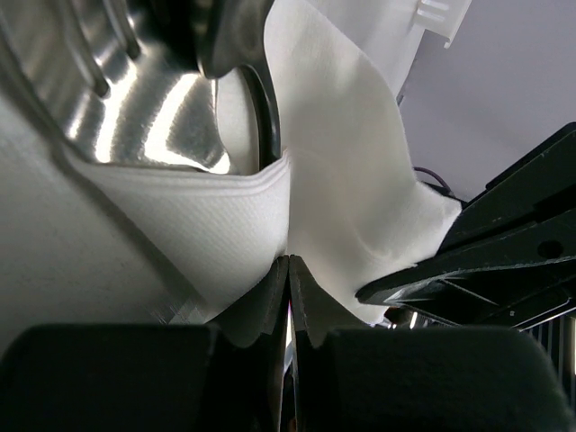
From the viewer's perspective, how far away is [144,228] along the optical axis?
0.262 feet

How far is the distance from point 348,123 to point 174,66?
77 mm

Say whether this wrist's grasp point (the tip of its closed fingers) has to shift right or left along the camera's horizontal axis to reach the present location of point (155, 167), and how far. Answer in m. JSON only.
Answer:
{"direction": "left", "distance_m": 0.023}

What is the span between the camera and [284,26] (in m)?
0.10

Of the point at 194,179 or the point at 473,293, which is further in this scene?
the point at 473,293

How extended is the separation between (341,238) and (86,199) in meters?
0.11

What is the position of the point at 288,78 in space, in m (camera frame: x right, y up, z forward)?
(0.003, 0.045, 0.112)

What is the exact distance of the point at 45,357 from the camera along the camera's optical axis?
0.113 feet

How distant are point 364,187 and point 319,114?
36 mm

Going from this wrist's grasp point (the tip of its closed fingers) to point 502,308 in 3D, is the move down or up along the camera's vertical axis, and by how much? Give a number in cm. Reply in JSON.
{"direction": "down", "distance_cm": 2.7}

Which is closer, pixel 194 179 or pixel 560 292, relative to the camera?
pixel 194 179

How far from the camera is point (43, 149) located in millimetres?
57

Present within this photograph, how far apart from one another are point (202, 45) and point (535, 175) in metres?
0.17

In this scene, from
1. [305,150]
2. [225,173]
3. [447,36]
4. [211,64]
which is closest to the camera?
[211,64]

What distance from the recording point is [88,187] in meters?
0.07

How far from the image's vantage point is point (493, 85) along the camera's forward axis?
643 millimetres

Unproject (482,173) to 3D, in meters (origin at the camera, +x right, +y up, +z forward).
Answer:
(0.466, 0.112, 0.795)

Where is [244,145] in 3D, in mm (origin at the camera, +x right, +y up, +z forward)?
(-10, 23, 106)

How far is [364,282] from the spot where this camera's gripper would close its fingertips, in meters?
0.05

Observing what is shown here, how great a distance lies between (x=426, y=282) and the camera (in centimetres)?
16.3

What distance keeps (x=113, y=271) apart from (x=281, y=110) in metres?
0.07

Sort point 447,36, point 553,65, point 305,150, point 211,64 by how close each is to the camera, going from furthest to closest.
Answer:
1. point 553,65
2. point 447,36
3. point 305,150
4. point 211,64

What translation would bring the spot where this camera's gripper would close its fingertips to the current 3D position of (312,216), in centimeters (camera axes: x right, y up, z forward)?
(1.7, 2.0, 0.4)

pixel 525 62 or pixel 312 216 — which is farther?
pixel 525 62

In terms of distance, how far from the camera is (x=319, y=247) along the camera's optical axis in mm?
165

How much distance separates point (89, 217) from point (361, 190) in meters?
0.10

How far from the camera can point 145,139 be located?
6.9 centimetres
